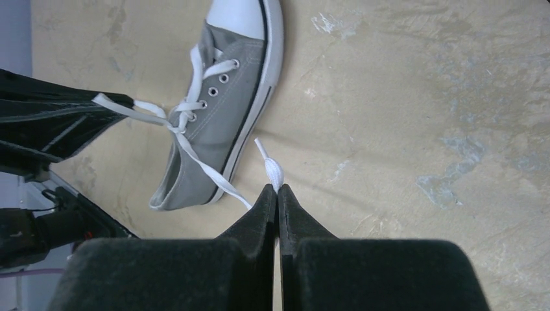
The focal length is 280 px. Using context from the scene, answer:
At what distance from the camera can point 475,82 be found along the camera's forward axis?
20.5 centimetres

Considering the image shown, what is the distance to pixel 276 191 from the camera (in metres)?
0.13

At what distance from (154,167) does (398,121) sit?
33.5 cm

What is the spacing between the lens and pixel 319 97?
0.27m

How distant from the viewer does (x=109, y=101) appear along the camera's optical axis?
236mm

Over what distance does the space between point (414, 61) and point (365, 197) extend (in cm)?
12.2

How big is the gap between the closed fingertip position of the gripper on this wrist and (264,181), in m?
0.17

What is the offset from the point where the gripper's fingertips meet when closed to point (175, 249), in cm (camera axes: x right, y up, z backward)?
(-1.1, 0.4, 11.6)

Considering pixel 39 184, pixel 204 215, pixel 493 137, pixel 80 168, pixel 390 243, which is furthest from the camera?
pixel 39 184

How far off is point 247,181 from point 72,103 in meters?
0.18

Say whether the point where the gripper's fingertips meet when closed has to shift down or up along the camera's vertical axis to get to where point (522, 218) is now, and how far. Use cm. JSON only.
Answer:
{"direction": "down", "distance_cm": 2.7}

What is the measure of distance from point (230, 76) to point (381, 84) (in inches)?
5.36

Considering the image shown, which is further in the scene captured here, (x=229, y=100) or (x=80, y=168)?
(x=80, y=168)

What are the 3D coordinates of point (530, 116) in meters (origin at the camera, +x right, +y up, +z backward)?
(0.173, 0.030, -0.192)

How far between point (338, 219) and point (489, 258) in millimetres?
123

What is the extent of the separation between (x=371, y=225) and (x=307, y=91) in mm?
141

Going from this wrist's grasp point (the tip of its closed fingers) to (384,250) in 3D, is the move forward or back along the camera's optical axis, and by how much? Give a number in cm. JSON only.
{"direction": "back", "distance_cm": 11.6}

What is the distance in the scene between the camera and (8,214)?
0.43m

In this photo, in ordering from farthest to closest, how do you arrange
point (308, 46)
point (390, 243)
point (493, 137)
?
point (308, 46)
point (493, 137)
point (390, 243)

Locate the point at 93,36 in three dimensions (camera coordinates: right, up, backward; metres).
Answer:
(-0.299, 0.198, -0.444)

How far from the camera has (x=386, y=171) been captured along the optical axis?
9.68 inches

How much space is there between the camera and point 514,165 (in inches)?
7.88

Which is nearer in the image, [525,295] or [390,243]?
[390,243]

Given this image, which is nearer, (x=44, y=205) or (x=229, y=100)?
(x=229, y=100)

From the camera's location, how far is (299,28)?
268mm

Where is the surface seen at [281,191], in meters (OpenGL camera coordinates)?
(0.001, -0.014, -0.129)

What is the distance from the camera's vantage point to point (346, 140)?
0.854 ft
